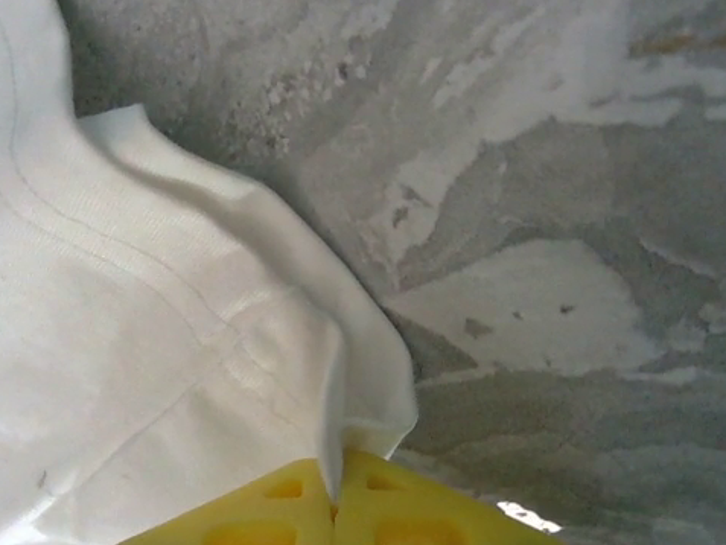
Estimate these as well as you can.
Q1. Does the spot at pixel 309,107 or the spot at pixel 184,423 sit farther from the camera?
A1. The spot at pixel 184,423.

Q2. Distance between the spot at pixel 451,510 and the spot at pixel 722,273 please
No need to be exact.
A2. 4 cm.

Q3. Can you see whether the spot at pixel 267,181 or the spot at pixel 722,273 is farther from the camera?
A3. The spot at pixel 267,181.

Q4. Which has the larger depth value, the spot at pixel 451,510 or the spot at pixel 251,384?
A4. The spot at pixel 251,384.

